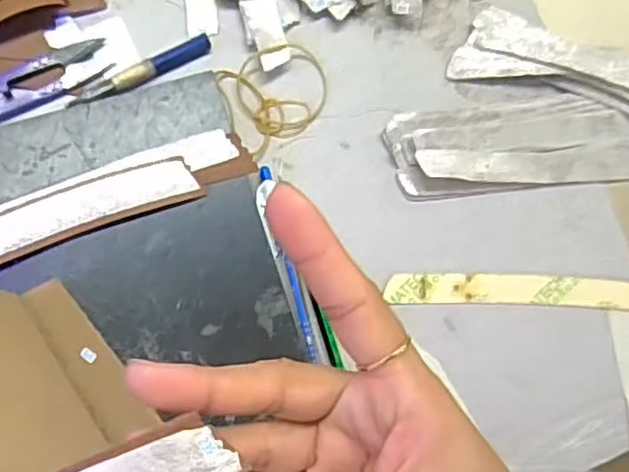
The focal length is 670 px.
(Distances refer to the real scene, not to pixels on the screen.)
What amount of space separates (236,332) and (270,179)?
3.65 inches

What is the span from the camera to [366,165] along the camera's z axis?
0.412 meters

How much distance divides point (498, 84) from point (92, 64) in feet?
0.810

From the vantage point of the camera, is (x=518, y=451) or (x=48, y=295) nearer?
(x=48, y=295)

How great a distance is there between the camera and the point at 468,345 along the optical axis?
40.8 centimetres

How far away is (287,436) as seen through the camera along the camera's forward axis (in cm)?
21.8

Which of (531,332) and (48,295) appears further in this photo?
(531,332)

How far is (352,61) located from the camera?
1.372 feet

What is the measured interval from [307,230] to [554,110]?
279mm

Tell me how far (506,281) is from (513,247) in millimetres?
23

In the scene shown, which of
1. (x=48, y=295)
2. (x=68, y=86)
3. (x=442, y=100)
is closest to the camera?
(x=48, y=295)

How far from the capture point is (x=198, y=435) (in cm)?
19.5

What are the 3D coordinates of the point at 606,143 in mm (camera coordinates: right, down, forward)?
(181, -56, 436)

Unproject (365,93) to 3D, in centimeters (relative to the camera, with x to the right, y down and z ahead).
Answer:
(3.0, -8.4, 41.7)

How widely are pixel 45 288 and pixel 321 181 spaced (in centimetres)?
16.9

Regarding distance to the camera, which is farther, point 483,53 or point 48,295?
point 483,53

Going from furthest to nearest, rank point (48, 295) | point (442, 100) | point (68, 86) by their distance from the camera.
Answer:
point (442, 100) > point (68, 86) > point (48, 295)

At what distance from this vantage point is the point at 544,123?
42.7 cm

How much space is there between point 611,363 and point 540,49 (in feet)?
0.653

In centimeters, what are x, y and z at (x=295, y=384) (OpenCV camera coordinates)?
(-0.6, 4.8, 21.2)

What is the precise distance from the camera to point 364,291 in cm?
20.6

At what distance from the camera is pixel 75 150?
0.358 metres

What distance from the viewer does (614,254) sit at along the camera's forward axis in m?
0.434
